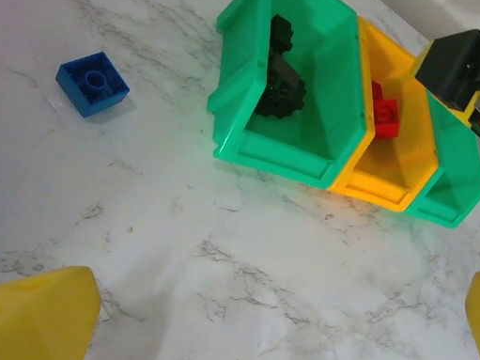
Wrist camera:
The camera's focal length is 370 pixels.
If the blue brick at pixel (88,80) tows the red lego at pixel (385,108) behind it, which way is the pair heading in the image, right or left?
Left.
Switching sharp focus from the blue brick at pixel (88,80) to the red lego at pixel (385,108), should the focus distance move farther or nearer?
Farther.
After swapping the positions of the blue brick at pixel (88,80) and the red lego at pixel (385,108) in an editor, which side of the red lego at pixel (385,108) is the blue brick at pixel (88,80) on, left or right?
Right.
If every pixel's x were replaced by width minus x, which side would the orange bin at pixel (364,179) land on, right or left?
Left.
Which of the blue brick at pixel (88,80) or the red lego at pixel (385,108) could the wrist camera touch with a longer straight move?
The red lego.
